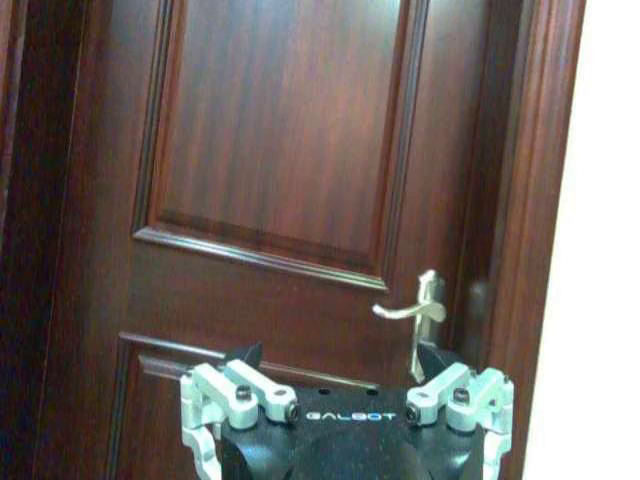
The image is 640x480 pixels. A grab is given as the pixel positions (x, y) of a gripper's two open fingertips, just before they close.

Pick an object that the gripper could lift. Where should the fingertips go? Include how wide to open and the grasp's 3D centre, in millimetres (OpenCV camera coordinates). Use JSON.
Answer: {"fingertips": [[403, 321], [405, 294]], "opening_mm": 33, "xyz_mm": [134, 82, 543]}

